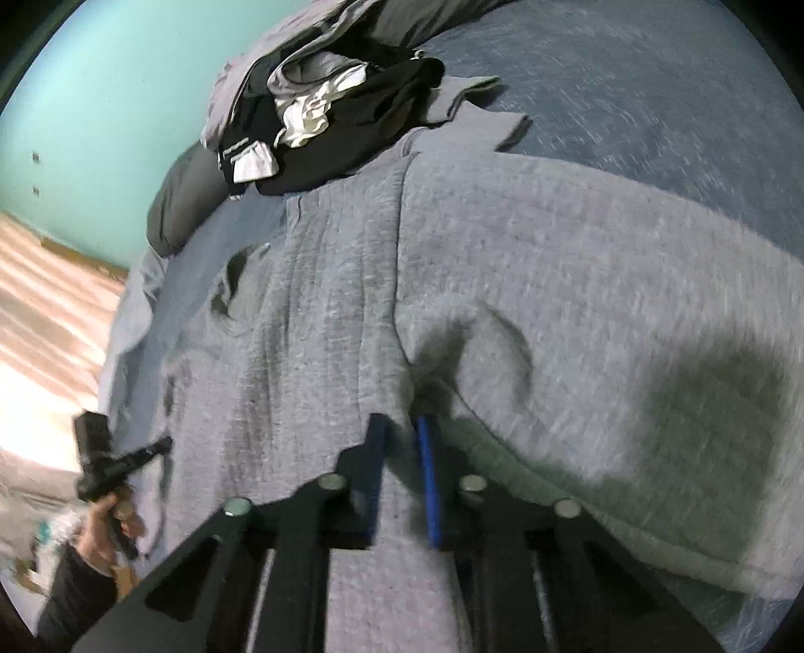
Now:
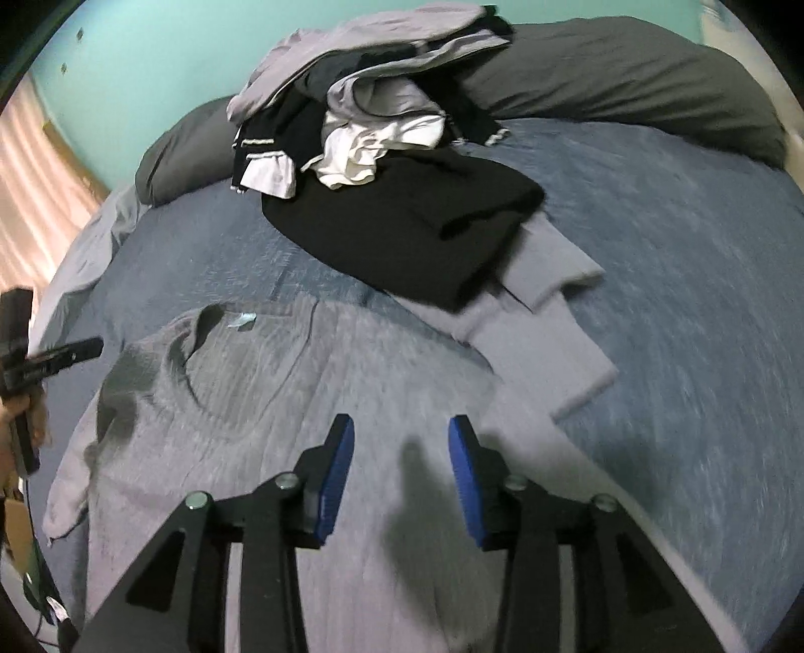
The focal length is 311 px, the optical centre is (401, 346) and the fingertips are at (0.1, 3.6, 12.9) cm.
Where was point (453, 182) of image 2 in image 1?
[378, 92]
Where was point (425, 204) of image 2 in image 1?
[366, 114]
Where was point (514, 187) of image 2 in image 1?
[414, 68]
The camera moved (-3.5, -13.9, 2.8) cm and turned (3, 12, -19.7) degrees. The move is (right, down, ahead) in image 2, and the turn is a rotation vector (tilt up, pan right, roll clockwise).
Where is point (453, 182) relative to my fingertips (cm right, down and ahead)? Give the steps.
Same point in image 1: (378, 92)
Lens distortion: too large to triangulate
Depth ≈ 26.9 cm
Right of the camera ≈ 5.1 cm
Down from the camera ≈ -16.0 cm
From the fingertips = (right, down, depth) - fingertips = (5.1, -16.0, 26.9) - (0.1, 3.6, 12.9) = (5.0, -19.6, 14.0) cm
Would closing now pinch that exact spot? no
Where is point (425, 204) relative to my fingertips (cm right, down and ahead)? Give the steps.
Same point in image 1: (366, 114)
Lens distortion: too large to triangulate
Depth ≈ 27.3 cm
Right of the camera ≈ 2.3 cm
Down from the camera ≈ -13.5 cm
From the fingertips = (right, down, depth) - fingertips = (2.3, -13.5, 27.3) - (0.1, 3.6, 12.9) = (2.2, -17.1, 14.4) cm
Would closing now pinch that exact spot? no
